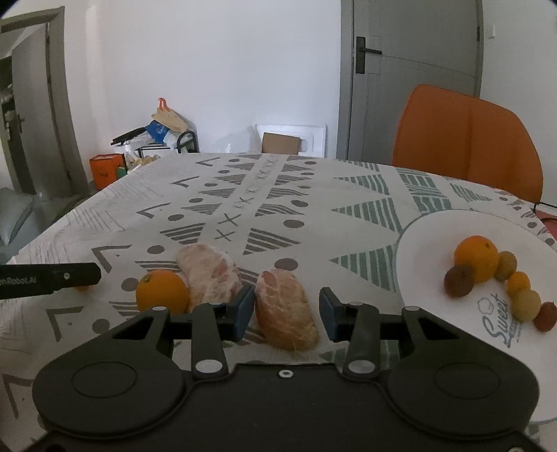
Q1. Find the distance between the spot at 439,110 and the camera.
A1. 53.3 cm

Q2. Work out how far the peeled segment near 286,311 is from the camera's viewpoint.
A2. 14.6 cm

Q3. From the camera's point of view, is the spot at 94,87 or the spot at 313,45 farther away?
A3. the spot at 94,87

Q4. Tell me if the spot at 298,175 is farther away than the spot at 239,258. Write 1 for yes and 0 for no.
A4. 1

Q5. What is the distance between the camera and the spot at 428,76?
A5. 117.6 cm

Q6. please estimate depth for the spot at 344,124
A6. 149.1 cm

